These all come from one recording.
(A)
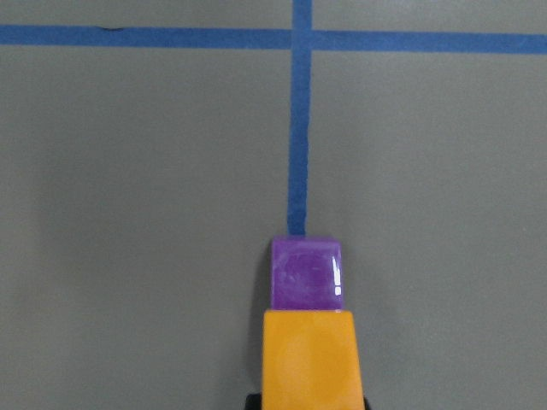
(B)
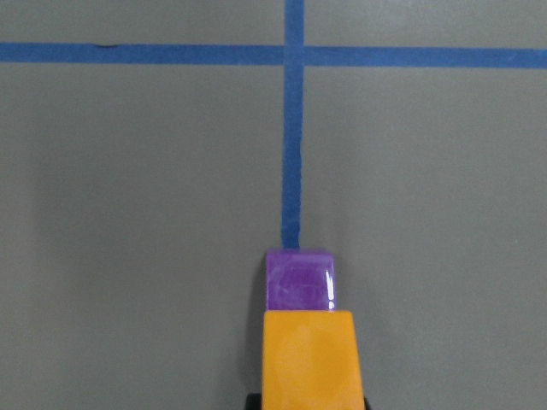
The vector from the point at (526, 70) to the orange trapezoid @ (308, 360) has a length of 18 cm.
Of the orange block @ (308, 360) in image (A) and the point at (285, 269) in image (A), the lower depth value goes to the orange block @ (308, 360) in image (A).
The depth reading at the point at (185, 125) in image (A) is 20 cm.
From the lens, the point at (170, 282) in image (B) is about 20 cm away.
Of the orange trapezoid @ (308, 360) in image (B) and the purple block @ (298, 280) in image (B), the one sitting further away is the purple block.
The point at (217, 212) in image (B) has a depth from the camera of 20 cm.
